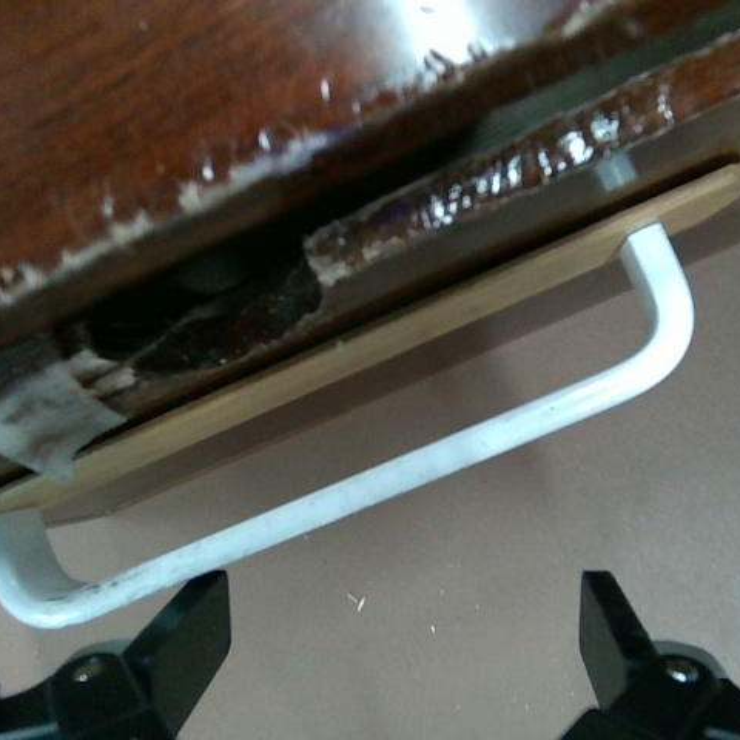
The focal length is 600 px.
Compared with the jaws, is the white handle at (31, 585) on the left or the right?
Left for the white handle at (31, 585).
